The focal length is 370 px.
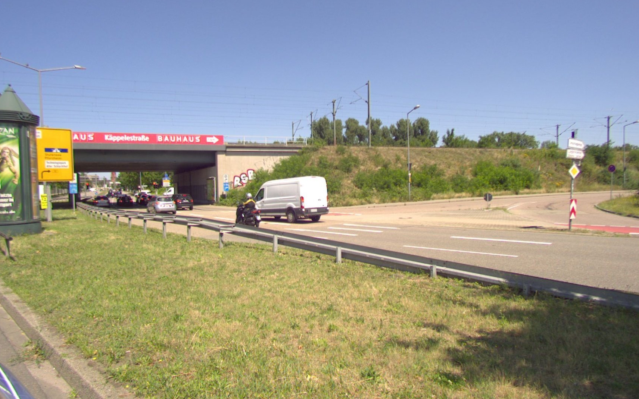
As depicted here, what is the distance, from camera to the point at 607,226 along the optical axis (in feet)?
55.9

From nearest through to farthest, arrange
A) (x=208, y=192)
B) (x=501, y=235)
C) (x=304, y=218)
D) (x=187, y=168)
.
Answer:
(x=501, y=235) → (x=304, y=218) → (x=208, y=192) → (x=187, y=168)

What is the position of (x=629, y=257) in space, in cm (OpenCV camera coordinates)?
(693, 127, 870)

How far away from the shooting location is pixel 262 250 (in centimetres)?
918

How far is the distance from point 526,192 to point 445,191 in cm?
1002

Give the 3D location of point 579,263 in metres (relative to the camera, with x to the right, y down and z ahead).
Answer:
(5.36, 1.29, 7.97)

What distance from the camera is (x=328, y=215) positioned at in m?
20.2

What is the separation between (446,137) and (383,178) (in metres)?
32.2

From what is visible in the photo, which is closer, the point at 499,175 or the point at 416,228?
the point at 416,228

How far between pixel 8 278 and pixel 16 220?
8.69 meters

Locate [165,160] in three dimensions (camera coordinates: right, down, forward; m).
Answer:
(-17.36, -4.29, 41.25)

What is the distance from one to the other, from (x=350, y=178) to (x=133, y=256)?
1289 inches

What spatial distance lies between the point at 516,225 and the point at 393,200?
18.2 metres

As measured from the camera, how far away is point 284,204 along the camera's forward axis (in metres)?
21.0

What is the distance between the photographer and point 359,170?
41.9 meters

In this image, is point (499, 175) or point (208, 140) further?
point (499, 175)

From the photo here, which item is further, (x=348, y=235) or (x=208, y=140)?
(x=208, y=140)

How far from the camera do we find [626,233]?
13.9 m

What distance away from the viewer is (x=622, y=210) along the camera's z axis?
2358cm

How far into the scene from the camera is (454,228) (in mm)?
16656

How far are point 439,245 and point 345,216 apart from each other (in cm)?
1454

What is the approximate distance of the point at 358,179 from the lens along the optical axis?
3899 cm

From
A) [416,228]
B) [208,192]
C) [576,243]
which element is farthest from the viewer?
[208,192]
